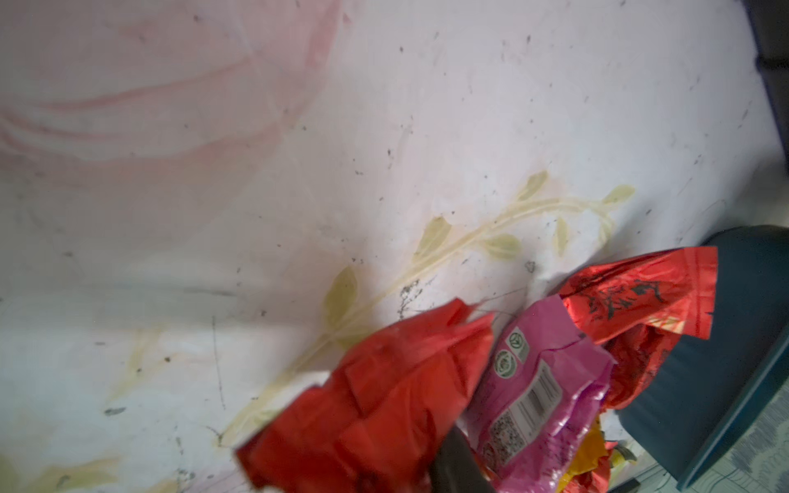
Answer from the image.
Measured from the fingertips, the red sachet located at 357,435 is 1.2 inches away.
